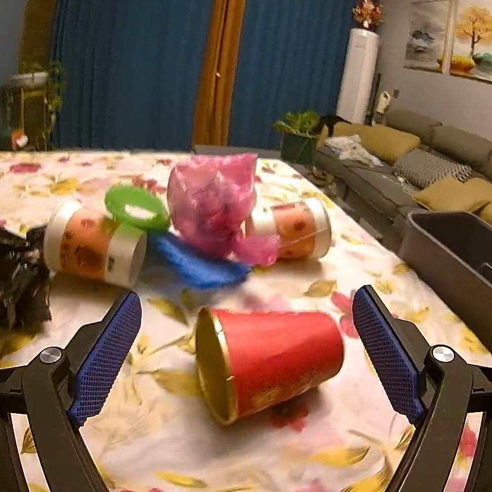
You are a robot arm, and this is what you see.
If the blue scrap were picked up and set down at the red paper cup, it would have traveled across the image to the right.
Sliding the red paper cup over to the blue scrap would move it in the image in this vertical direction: up.
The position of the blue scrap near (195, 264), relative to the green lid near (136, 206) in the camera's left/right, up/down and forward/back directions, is 44 millimeters to the right, 50 millimeters down and 23 millimeters forward.
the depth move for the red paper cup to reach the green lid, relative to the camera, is farther
